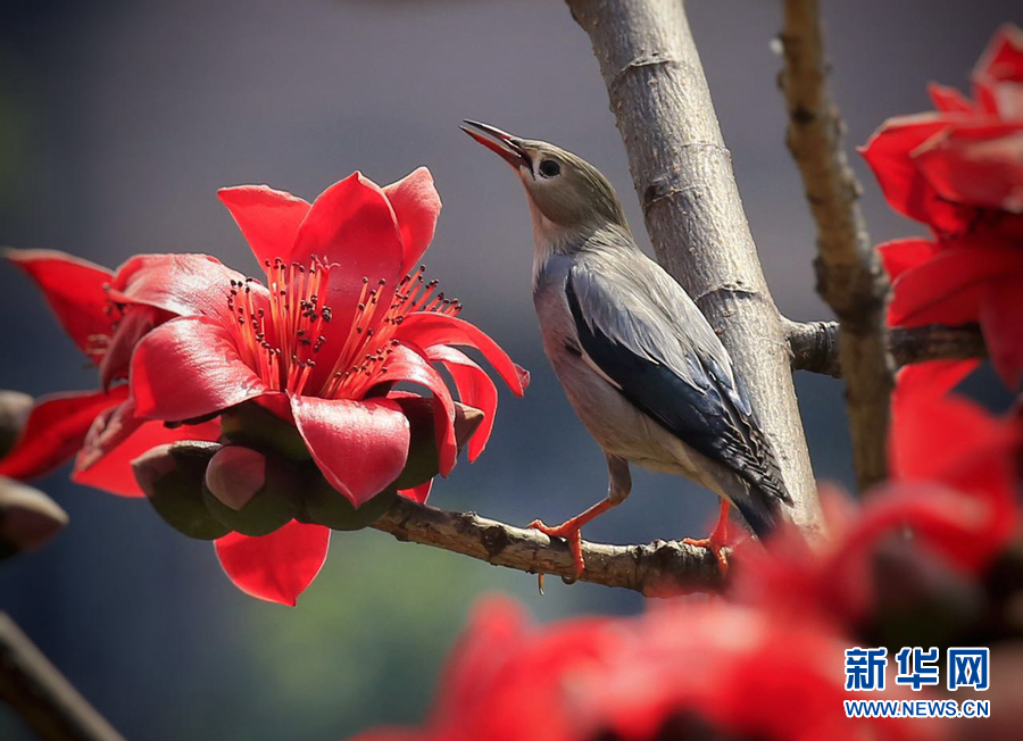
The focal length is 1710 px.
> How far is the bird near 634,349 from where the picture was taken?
592 mm.
